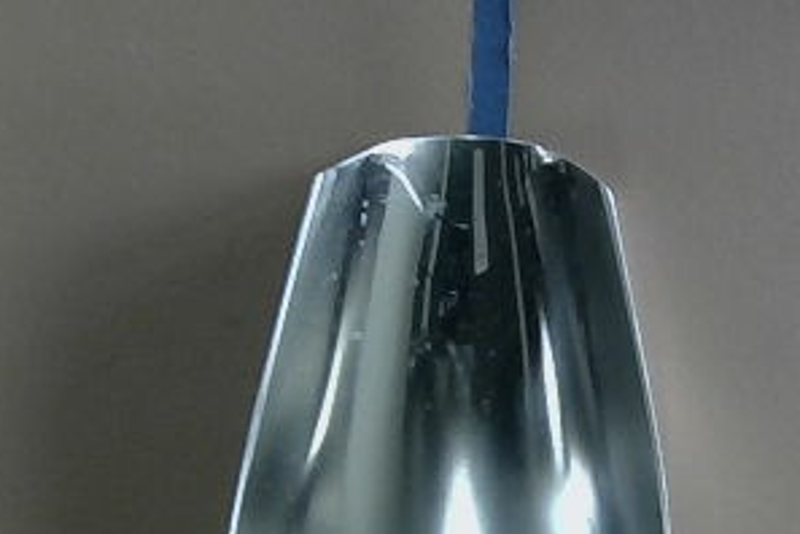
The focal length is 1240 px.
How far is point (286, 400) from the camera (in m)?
0.283
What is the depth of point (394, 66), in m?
0.307
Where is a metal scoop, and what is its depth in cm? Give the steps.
Pixel: (453, 497)
Opposite edges: (230, 532), (666, 532)
Span in the image = 666 − 230 = 436 px
Real span ≈ 9.8 cm
Distance from the camera = focal length × real span ÷ span in the image = 1240 × 9.8 ÷ 436 = 27.9 cm
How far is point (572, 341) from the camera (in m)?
0.296
